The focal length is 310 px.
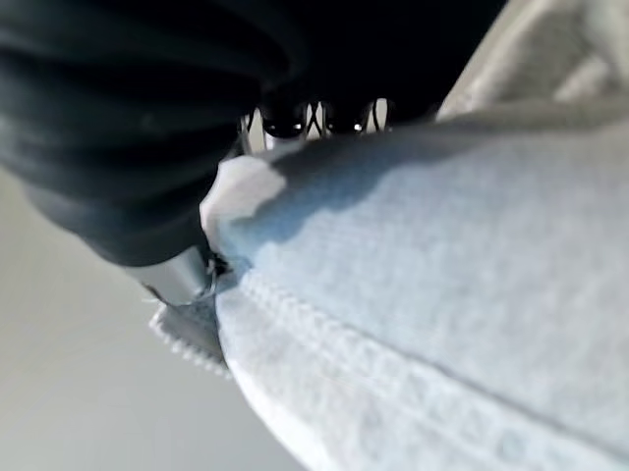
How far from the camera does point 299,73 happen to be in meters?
0.077

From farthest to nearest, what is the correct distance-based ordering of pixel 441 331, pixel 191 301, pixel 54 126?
pixel 191 301 > pixel 441 331 > pixel 54 126

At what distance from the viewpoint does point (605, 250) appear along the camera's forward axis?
2.40 inches

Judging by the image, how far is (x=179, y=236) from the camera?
0.080 m

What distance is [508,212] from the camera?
0.069 meters

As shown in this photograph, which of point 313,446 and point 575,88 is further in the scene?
point 575,88

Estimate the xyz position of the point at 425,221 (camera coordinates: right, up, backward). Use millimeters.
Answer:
(30, 7, -74)

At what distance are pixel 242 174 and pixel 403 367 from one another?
2.84 inches

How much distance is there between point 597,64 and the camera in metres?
0.117

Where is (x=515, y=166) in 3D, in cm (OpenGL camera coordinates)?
(5.0, 2.0, -7.3)

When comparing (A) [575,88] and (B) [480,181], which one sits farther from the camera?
(A) [575,88]

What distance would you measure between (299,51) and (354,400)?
0.253ft

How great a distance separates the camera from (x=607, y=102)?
0.087 meters

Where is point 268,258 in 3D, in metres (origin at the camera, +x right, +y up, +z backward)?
(-0.009, -0.002, -0.090)

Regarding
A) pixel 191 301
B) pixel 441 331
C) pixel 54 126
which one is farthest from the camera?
pixel 191 301

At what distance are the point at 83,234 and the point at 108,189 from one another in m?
0.018

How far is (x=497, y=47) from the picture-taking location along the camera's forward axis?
12.1 cm

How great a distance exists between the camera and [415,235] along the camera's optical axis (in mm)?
74

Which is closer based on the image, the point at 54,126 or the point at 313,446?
the point at 54,126

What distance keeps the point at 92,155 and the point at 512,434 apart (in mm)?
88

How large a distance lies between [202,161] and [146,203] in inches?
0.58

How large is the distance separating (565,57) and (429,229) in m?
0.111

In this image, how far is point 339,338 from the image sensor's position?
0.076 meters
